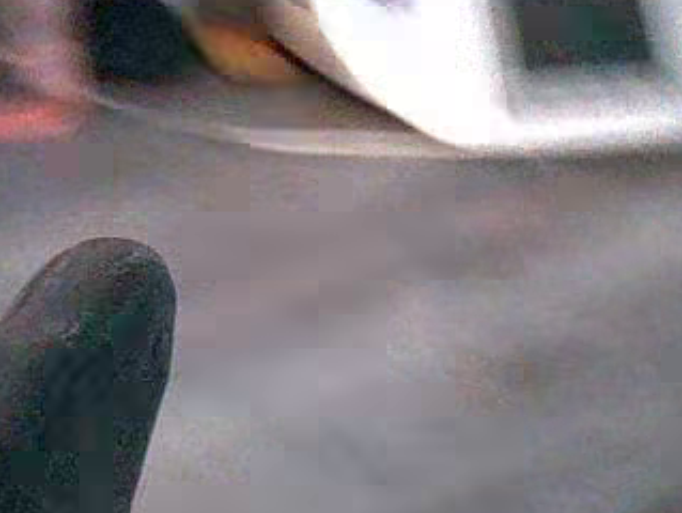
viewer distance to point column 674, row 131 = 46.3 cm
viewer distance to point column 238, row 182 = 42.4 cm
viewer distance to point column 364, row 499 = 25.7 cm
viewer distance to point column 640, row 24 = 46.6 cm
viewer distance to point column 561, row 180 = 44.3 cm
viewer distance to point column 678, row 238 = 40.0 cm
